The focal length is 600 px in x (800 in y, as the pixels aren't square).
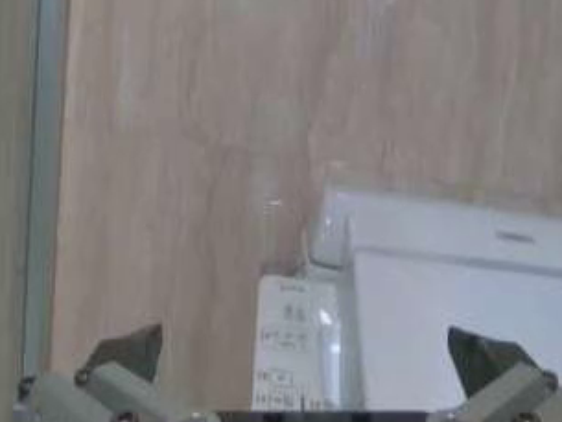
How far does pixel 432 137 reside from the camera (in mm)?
869

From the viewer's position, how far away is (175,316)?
91.4 cm

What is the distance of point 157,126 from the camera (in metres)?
0.884

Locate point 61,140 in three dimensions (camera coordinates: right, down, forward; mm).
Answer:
(-329, -80, 892)

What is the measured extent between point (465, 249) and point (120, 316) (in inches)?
20.89

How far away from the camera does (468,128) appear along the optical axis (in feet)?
2.855

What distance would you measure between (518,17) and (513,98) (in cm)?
8.8

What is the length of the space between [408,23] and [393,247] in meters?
0.327

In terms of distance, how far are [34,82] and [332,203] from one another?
45.2 centimetres

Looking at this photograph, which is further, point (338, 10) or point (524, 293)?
point (338, 10)

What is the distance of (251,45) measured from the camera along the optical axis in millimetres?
842

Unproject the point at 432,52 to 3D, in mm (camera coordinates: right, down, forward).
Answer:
(216, -172, 848)

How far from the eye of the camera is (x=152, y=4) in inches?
34.15

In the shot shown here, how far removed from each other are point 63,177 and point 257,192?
290 millimetres

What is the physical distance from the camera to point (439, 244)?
632mm

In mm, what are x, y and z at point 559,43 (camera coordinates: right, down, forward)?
(405, -184, 858)

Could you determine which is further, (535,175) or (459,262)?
(535,175)

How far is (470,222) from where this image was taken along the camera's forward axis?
667 millimetres

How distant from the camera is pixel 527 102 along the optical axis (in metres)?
0.869

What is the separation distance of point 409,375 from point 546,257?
216 millimetres

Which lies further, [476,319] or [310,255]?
[310,255]
